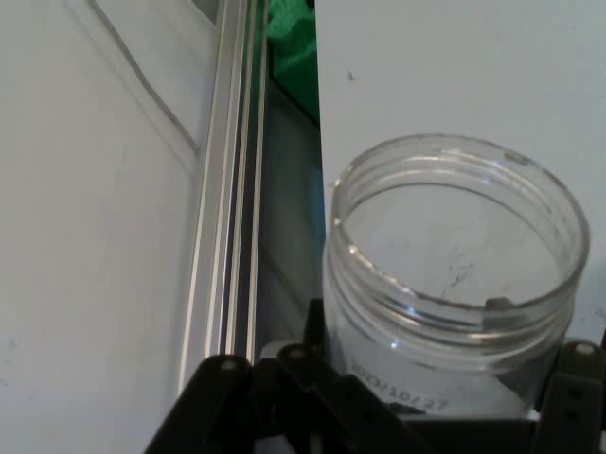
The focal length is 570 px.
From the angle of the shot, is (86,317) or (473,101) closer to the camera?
(473,101)

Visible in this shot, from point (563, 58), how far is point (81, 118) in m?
0.464

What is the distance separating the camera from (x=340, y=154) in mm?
535

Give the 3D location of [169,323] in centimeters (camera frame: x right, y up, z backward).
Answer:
(-13.8, -9.9, -59.2)

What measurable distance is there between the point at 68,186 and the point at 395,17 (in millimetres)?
365

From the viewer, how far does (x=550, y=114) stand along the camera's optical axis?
41.5 cm

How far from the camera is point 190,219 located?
67.2cm

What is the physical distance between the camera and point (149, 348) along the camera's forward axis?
0.562 m

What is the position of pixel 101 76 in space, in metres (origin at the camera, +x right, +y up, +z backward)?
(-0.229, 0.173, -0.657)

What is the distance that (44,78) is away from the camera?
0.587 m

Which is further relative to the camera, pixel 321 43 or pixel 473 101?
pixel 321 43

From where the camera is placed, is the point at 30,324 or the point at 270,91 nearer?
the point at 30,324

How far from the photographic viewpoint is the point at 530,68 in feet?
1.465

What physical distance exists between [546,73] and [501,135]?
59 mm

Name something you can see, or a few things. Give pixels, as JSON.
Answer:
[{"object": "jar", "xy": [451, 283]}]

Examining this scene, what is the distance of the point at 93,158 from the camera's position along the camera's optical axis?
1.975ft

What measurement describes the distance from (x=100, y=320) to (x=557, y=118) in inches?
16.53

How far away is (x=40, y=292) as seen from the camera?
1.619ft
